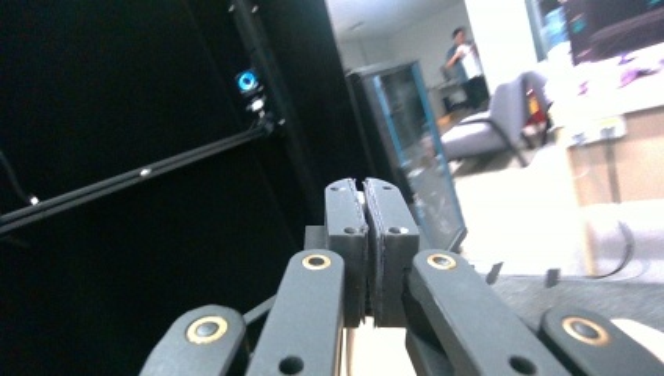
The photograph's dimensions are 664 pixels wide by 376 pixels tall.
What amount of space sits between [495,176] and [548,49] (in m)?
2.043

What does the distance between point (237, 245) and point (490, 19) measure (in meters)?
4.287

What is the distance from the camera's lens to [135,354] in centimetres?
103.8

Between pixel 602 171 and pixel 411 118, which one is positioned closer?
pixel 602 171

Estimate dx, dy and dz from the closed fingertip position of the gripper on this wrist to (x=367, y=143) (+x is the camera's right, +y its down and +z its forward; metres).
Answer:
(0.141, -0.190, 1.299)

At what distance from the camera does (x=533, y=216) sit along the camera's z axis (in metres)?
2.078

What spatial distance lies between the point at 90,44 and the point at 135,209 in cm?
53.8

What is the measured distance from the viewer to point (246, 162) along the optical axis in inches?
55.93

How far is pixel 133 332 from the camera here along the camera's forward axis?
1044mm

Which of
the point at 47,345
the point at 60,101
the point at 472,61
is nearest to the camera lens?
the point at 47,345

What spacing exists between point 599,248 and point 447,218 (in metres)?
0.692

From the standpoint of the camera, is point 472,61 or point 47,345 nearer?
point 47,345

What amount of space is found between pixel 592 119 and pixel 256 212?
1321 mm

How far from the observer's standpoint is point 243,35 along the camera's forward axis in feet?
4.772

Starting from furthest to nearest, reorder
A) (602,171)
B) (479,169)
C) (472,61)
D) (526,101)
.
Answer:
(472,61)
(479,169)
(526,101)
(602,171)

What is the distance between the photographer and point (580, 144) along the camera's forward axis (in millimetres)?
1259

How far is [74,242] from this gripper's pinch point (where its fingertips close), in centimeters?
113.3

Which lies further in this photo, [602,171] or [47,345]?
[602,171]

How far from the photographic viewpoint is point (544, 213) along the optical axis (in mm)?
2054

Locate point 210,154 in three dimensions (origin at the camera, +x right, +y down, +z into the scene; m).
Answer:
(-0.447, -0.124, 1.261)

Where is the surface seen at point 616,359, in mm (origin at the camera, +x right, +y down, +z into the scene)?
(41, 24, 48)

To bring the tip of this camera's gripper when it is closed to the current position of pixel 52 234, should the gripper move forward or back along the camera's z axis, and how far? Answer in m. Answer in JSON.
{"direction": "forward", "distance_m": 0.814}

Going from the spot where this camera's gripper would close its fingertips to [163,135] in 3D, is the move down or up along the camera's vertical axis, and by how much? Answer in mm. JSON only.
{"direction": "up", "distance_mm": 188}

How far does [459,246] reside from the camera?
2.045 metres

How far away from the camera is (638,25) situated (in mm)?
1315

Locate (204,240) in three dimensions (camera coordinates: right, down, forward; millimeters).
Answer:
(-464, 194, 1246)

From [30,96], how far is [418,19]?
5.114 metres
